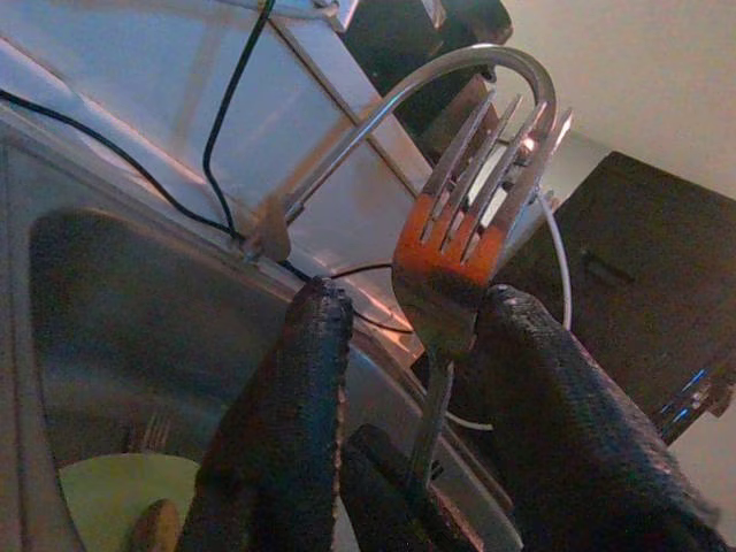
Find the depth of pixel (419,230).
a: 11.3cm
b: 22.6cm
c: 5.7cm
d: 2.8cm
a

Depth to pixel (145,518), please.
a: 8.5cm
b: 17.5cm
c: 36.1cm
c

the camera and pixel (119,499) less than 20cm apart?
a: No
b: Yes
a

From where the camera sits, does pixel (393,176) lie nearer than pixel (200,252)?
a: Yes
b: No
b

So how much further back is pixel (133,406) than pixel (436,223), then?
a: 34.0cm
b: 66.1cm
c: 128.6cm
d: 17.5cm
a

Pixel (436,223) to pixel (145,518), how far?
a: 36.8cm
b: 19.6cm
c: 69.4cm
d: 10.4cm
a

